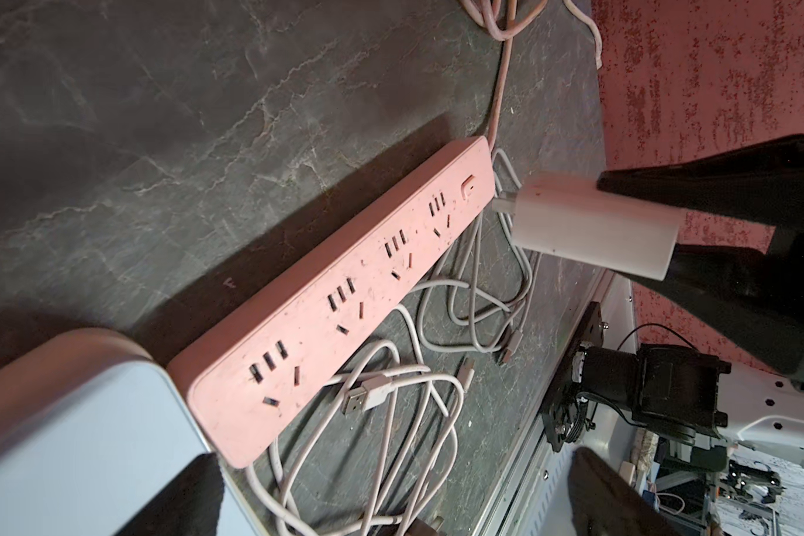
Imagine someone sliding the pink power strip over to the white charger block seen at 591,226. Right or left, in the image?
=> right
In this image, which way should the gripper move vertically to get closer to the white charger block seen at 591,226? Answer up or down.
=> up
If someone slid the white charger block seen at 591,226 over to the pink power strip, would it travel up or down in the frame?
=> down
